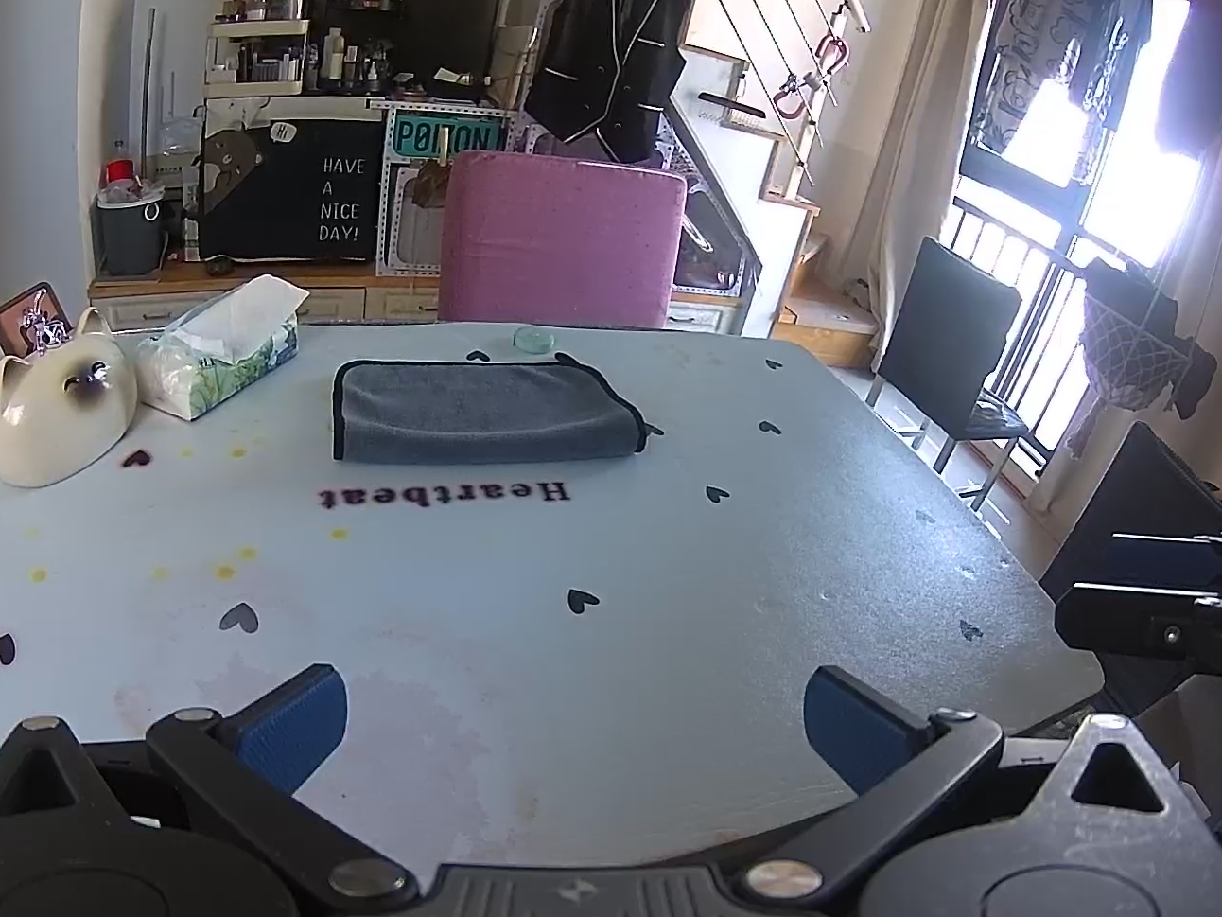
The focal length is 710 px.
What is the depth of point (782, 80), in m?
2.076
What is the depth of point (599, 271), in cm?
213.9
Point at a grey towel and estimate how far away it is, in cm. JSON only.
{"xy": [395, 409], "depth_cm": 67.2}
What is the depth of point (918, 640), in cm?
56.0
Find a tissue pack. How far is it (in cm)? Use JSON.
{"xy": [233, 340], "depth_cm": 63.9}
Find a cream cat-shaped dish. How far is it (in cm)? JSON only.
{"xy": [54, 413], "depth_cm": 47.9}
